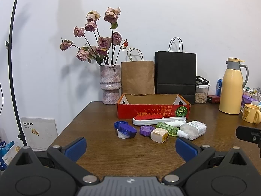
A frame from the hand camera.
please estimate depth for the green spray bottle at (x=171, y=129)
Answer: It's roughly 465 mm from the lens.
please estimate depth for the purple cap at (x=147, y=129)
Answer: It's roughly 481 mm from the lens.
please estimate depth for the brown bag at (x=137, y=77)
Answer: It's roughly 865 mm from the lens.
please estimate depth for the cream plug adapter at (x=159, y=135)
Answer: It's roughly 424 mm from the lens.
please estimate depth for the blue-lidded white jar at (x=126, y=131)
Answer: It's roughly 449 mm from the lens.
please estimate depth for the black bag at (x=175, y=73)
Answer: It's roughly 811 mm from the lens.
